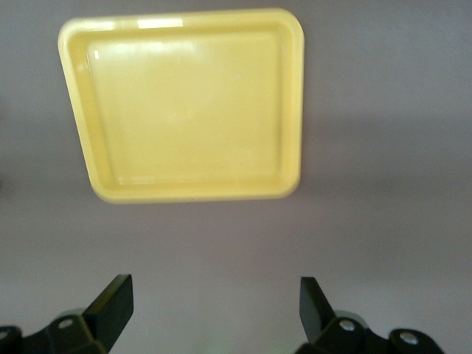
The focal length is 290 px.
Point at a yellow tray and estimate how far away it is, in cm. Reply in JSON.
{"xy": [184, 103], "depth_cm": 43.7}
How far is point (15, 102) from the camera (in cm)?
44.0
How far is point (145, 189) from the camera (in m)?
0.475
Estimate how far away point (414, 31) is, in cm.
39.7
